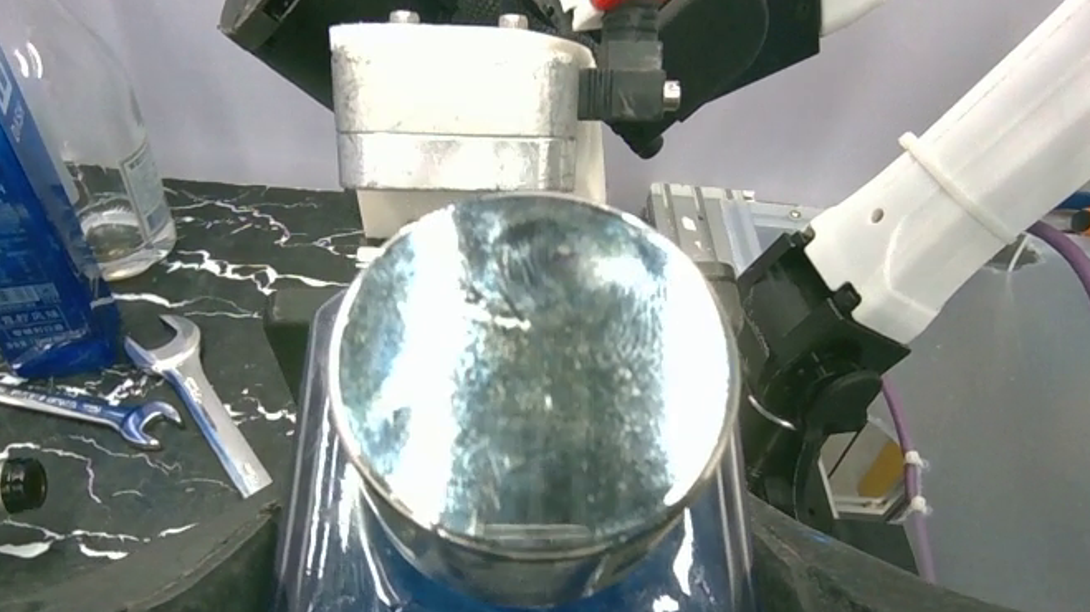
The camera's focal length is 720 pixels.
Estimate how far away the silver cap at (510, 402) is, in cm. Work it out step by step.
Actual span: about 3.6 cm
Edge pixels: (365, 474), (715, 302)
Span in the image = sqrt((715 - 365)^2 + (474 - 302)^2) = 390 px
Distance from the camera = focal length * actual span / span in the image = 720 * 3.6 / 390 = 6.6 cm
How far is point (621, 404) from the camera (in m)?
0.06
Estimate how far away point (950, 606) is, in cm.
7.7
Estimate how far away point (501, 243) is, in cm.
7.0
